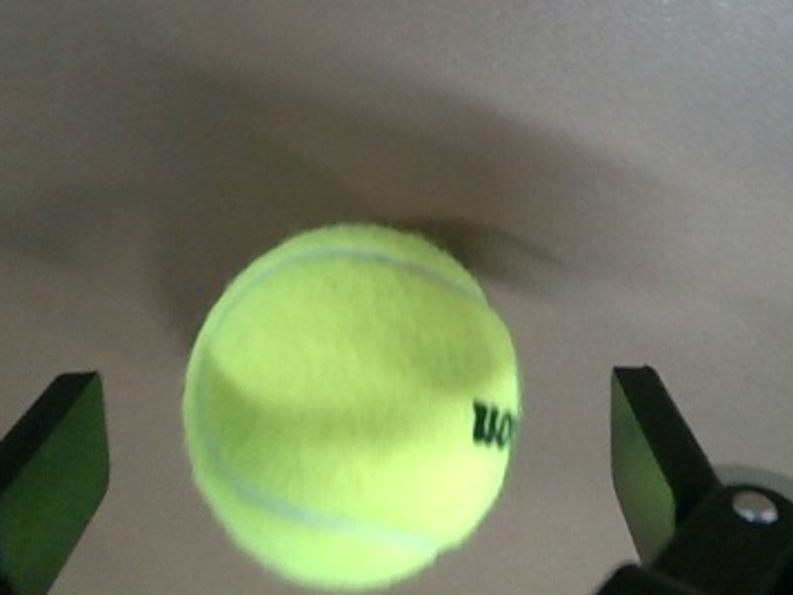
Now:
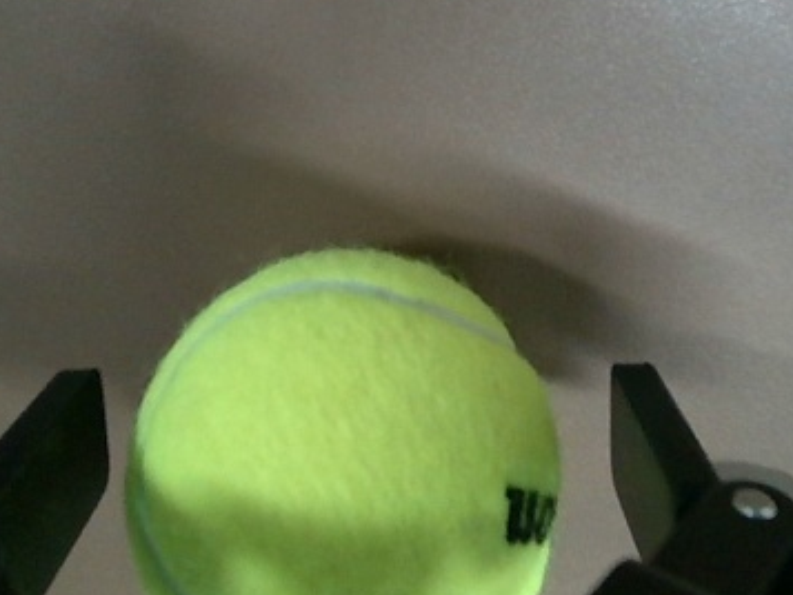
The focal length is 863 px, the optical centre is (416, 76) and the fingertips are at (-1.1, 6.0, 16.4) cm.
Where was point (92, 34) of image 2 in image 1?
out of view
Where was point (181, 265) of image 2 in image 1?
[218, 181]
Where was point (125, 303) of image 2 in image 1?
[172, 213]
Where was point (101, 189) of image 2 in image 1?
[150, 118]
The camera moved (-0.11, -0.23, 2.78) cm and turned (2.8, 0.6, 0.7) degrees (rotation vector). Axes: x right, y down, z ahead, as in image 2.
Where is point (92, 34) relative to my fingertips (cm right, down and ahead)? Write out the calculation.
In image 1: out of view, so can't triangulate
Depth by eye ~ 15.1 cm
Right of the camera = (x - centre x) * depth / focal length = (92 - 416) * 15.1 / 863 = -5.7 cm
Down from the camera = (y - centre y) * depth / focal length = (34 - 76) * 15.1 / 863 = -0.7 cm
From the fingertips = (right, down, depth) - fingertips = (-5.7, -0.7, 15.1) - (-1.1, 6.0, 16.4) = (-4.6, -6.7, -1.3) cm
Would closing now pinch that exact spot? no
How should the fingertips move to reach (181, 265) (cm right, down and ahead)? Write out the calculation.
In image 1: (218, 181)
Lens distortion: small
With the camera's turn undone = (218, 181) rotated by (-2.8, -0.6, -0.7) degrees = (209, 227)
Parallax in y = 227 - 265 = -38 px
Pixels from centre = 227 - 76 = 151 px
Depth = (focal length * move down - pixels from centre * move ahead) / parallax = (863 * (-0.23) - 151 * 2.78) / (-38) = (-198.49 - 419.78) / (-38) = -618.27 / (-38) = 16.3 cm
Right of the camera = (x - centre x) * depth / focal length = (181 - 416) * 16.3 / 863 = -4.4 cm
Down from the camera = (y - centre y) * depth / focal length = (265 - 76) * 16.3 / 863 = 3.6 cm
From the fingertips = (right, down, depth) - fingertips = (-4.4, 3.6, 16.3) - (-1.1, 6.0, 16.4) = (-3.3, -2.4, -0.1) cm
Would closing now pinch that exact spot? no
